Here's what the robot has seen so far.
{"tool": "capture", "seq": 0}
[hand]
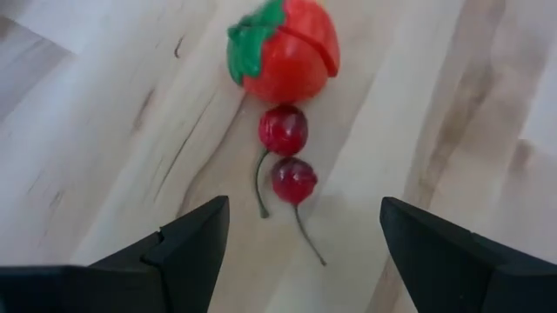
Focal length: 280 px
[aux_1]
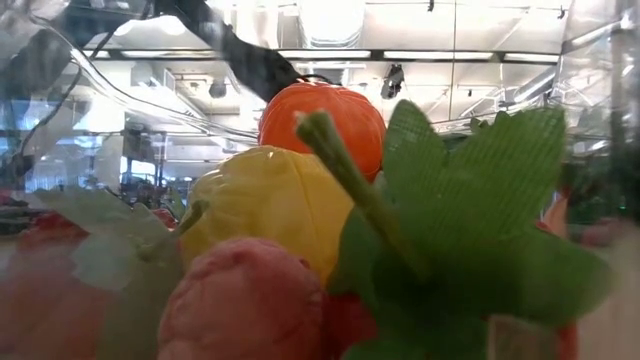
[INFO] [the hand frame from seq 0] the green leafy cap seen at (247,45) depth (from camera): 10.5 centimeters
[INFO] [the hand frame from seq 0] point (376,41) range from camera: 15.1 centimeters
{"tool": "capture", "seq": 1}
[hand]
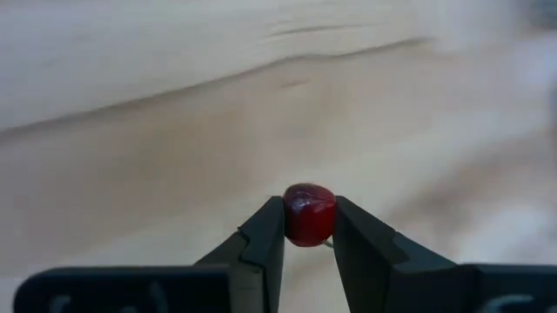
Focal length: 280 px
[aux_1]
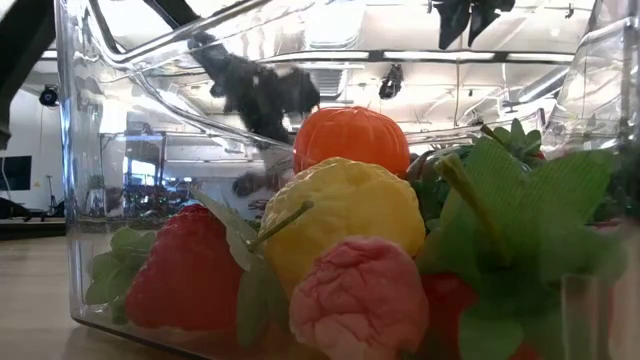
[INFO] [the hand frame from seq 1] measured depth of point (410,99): 17.2 centimeters
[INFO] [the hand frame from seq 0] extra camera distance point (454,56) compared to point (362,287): 2.1 centimeters
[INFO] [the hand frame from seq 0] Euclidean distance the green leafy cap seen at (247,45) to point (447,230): 8.9 centimeters
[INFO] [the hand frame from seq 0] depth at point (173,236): 7.1 centimeters
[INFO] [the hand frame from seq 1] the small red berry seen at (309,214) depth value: 9.8 centimeters
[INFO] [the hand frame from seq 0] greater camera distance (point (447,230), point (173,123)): point (173,123)
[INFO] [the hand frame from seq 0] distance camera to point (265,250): 13.1 centimeters
